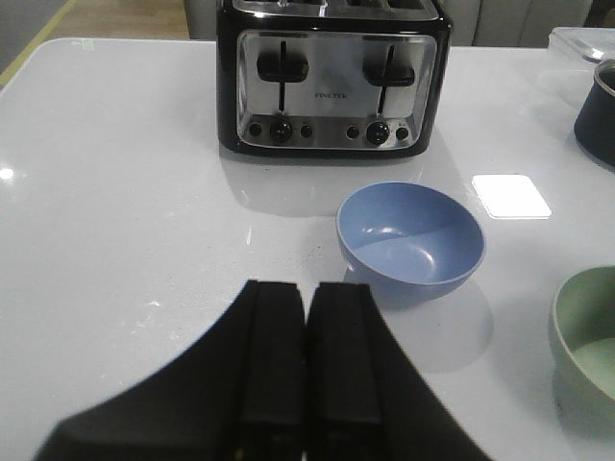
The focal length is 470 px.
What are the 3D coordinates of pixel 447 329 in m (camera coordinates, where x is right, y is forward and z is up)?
(0.123, 0.419, -0.107)

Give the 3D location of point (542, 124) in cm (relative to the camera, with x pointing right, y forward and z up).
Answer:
(34.8, 70.5, 12.6)

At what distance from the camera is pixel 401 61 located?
1.696 feet

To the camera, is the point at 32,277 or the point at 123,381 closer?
the point at 123,381

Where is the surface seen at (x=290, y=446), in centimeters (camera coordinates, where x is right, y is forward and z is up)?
(-0.3, 7.1, -3.5)

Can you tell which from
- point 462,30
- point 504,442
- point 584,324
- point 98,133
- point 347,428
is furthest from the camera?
point 462,30

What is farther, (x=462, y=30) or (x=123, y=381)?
(x=462, y=30)

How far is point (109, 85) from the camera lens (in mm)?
710

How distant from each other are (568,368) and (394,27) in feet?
1.161

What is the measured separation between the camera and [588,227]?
0.535 m

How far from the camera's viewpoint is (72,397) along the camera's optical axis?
35.3 centimetres

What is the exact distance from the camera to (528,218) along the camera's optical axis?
541mm

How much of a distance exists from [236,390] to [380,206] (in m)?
0.418

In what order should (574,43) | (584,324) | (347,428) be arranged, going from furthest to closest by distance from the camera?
(574,43), (584,324), (347,428)

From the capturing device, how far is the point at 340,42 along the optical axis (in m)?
0.496

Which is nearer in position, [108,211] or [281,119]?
[108,211]

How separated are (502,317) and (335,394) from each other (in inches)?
15.85

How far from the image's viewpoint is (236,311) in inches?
3.93

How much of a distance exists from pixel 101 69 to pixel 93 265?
0.423 metres

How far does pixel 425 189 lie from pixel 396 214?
0.039 meters

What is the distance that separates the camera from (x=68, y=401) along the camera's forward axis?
13.79 inches

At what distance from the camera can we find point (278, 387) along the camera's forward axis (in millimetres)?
78

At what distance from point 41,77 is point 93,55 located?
99mm
